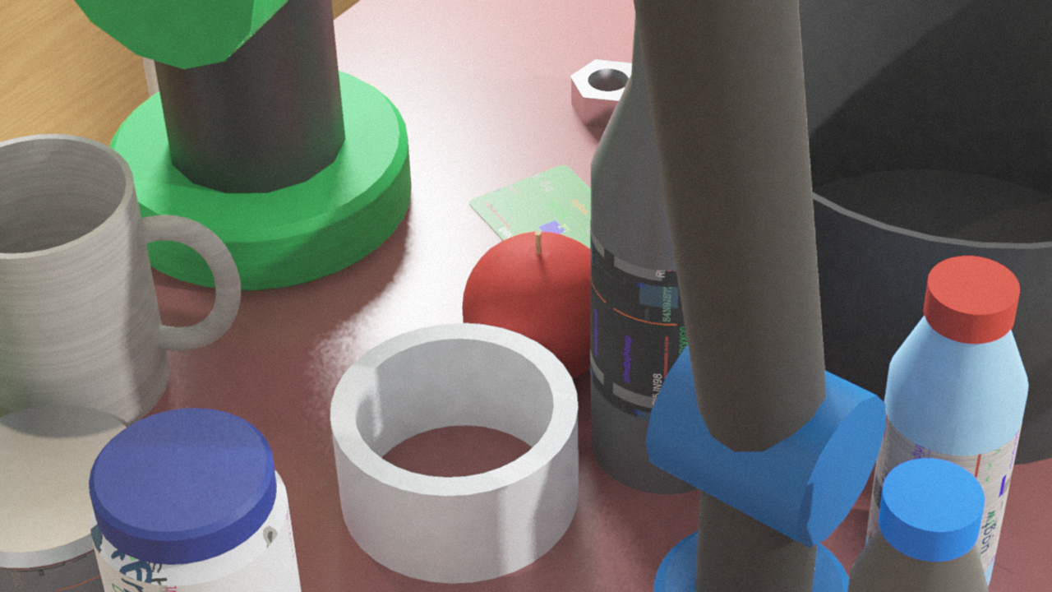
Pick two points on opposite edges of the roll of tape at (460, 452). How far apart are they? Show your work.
True size ≈ 9.1 cm
Opposite edges: (336, 459), (577, 447)
Size in pixels = √((577 - 336)² + (459 - 447)²) = 241 px
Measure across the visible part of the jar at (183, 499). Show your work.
True size ≈ 6.3 cm
Opposite edges: (91, 499), (287, 499)
Size in pixels = 287 - 91 = 196 px
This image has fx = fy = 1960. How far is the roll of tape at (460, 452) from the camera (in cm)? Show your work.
Distance = focal length × true size / size in pixels = 1960 × 9.1 / 241 = 74.0 cm
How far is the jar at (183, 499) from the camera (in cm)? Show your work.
Distance = focal length × true size / size in pixels = 1960 × 6.3 / 196 = 63.0 cm
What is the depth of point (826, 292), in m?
0.75
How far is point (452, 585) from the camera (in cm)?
73.9
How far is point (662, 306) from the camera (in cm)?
70.8
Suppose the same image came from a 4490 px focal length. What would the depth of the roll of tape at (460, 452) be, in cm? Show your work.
Distance = focal length × true size / size in pixels = 4490 × 9.1 / 241 = 169.5 cm
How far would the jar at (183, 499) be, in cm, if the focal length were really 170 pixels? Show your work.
Distance = focal length × true size / size in pixels = 170 × 6.3 / 196 = 5.5 cm
